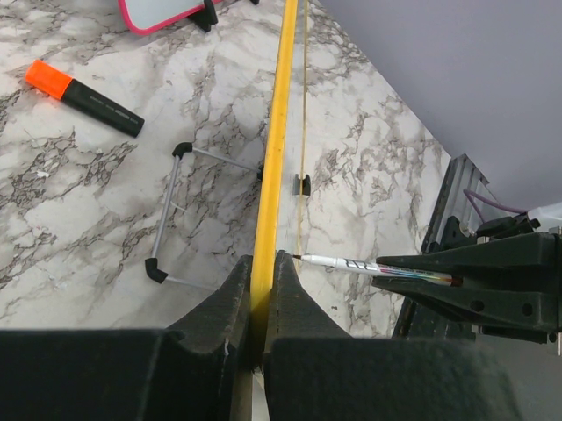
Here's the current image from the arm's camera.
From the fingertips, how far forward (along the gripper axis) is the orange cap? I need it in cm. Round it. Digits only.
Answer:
23
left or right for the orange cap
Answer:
left
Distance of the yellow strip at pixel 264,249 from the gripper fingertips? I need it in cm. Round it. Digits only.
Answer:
3
